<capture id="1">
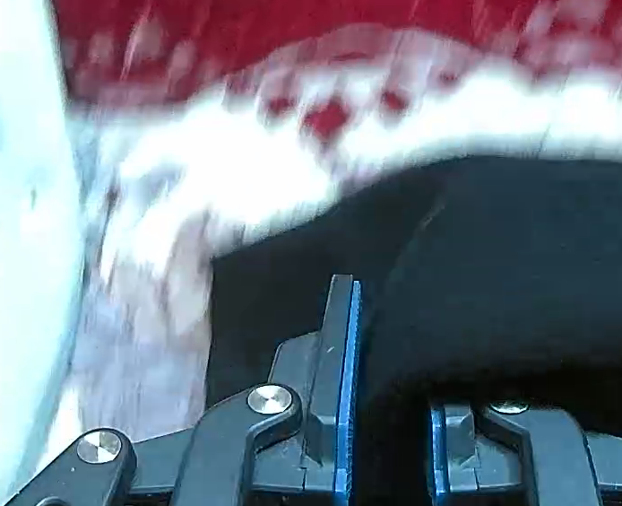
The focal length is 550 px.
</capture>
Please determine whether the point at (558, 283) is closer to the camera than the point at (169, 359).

Yes.

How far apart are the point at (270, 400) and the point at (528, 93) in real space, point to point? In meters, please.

Roughly 0.210 m.

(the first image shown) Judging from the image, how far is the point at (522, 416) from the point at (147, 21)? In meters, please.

Roughly 0.328 m.

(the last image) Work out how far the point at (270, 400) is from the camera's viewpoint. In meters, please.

Roughly 0.085 m.

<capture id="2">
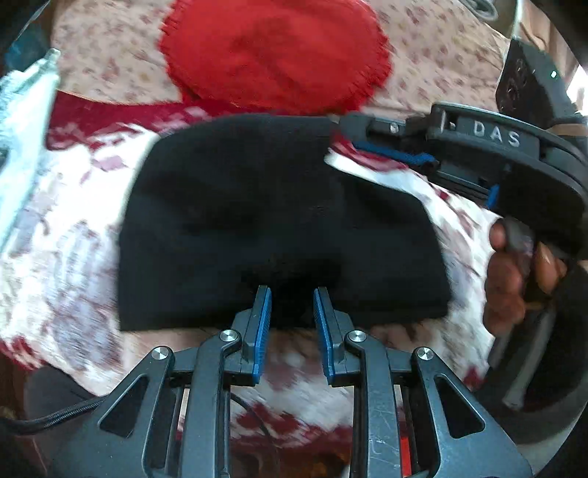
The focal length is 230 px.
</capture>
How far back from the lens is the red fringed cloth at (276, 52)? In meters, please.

Roughly 0.264 m.

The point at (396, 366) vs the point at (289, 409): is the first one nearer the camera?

Yes.

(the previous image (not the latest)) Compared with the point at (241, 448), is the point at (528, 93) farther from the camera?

Yes.

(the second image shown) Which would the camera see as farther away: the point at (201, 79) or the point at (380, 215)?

The point at (201, 79).

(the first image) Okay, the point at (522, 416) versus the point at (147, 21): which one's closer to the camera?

The point at (522, 416).

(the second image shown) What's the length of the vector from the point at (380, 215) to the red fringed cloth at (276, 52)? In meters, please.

Roughly 0.304 m.

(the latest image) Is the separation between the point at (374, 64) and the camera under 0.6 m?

Yes.

